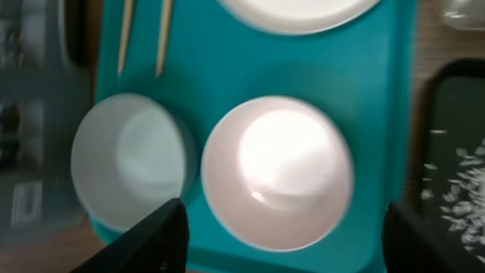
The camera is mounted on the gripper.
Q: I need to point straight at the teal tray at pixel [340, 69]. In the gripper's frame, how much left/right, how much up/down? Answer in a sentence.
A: Aligning the claw with the teal tray at pixel [340, 69] in the end effector's frame takes 49 mm to the right and 38 mm down.
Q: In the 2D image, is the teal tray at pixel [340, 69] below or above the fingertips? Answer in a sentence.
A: The teal tray at pixel [340, 69] appears above the fingertips in the 2D image.
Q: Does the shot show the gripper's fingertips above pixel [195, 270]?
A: Yes.
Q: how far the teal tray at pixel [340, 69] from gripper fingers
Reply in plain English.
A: Straight-line range from the fingertips to the teal tray: 222 mm.
